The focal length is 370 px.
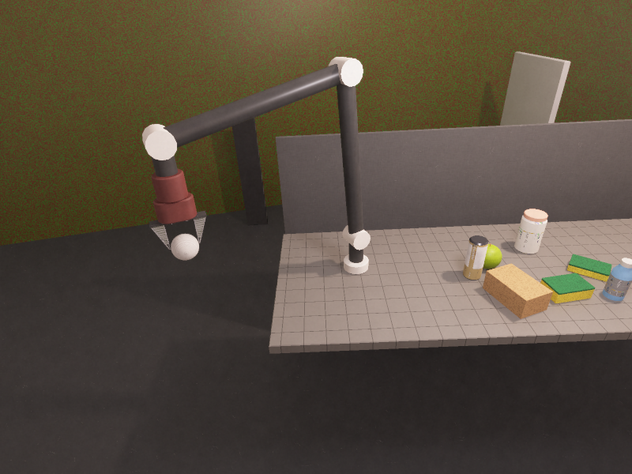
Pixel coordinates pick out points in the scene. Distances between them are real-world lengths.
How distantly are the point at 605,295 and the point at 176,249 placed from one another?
3.853ft

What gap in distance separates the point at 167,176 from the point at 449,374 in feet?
5.007

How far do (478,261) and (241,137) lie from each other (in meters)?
2.029

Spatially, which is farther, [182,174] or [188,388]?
[188,388]

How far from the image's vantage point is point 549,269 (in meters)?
1.181

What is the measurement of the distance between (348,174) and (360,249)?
24.8cm

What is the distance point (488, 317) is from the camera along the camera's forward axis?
101.5 centimetres

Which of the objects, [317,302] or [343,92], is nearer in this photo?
[343,92]

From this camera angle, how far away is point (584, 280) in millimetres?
1067

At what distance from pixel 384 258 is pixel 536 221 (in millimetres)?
492

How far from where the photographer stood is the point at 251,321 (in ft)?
6.879

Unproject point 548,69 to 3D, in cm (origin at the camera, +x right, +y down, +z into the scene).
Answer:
(133.5, -95.9, 214.8)

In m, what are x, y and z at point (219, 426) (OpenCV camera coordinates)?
(-0.405, 0.792, 1.567)

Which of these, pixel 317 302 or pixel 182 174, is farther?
pixel 317 302

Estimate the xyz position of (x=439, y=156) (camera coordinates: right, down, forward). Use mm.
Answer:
(485, -314, 1468)

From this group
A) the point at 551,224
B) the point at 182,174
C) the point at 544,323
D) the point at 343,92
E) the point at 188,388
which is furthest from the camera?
the point at 188,388

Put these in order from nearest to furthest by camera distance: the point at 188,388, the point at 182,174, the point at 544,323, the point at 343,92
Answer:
the point at 182,174
the point at 343,92
the point at 544,323
the point at 188,388

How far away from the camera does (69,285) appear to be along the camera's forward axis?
8.081ft

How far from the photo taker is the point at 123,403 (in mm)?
1682

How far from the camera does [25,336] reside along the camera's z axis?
2078 millimetres

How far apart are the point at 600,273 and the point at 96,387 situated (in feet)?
6.809

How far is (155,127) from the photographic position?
2.564 feet

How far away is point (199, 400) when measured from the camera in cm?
167.8
